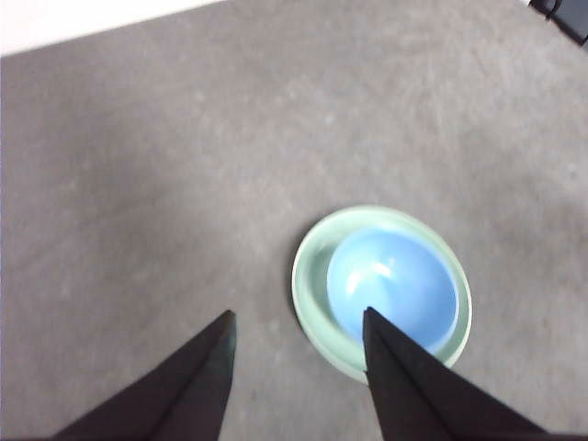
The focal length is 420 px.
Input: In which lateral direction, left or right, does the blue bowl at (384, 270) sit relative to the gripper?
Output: right
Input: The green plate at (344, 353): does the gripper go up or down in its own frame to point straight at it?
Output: down
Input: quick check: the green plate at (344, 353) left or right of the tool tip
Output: right
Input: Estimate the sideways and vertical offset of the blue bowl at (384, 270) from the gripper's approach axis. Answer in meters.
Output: right: 0.094 meters and down: 0.148 meters
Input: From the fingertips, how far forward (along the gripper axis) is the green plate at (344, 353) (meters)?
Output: 0.245 meters
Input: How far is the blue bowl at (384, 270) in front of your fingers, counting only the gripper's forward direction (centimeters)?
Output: 31.9 centimeters
